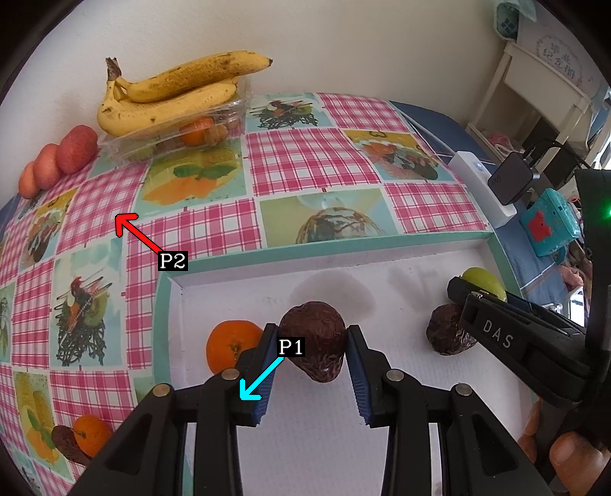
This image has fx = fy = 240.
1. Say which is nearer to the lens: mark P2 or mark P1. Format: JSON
{"result": "mark P1"}
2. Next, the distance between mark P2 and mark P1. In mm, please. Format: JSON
{"result_mm": 209}
